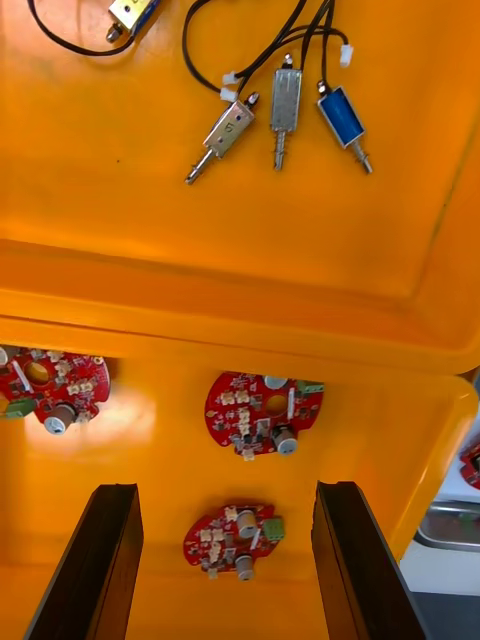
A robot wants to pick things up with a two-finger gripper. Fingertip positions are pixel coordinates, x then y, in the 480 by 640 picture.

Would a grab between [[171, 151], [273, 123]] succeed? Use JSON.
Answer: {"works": false, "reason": "blocked"}

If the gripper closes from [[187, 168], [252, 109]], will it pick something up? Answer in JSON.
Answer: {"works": false, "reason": "too_narrow"}

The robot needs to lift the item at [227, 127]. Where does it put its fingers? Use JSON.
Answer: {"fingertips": [[189, 125], [252, 157]]}

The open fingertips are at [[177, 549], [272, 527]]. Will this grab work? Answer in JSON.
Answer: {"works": false, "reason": "finger_hits_object"}

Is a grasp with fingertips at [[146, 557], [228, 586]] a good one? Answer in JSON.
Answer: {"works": false, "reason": "misses"}

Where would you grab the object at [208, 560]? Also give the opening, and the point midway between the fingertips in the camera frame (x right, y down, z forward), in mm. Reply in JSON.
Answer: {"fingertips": [[184, 517], [265, 553]], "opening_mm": 90, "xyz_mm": [-4, 205, 353]}

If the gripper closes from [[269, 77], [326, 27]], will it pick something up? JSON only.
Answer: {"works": false, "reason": "misses"}

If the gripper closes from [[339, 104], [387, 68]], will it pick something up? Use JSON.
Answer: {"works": false, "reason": "finger_hits_object"}

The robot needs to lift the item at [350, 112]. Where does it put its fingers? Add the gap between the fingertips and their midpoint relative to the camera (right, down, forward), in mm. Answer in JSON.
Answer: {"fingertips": [[315, 149], [371, 106]], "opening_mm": 38, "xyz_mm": [65, -106, 227]}

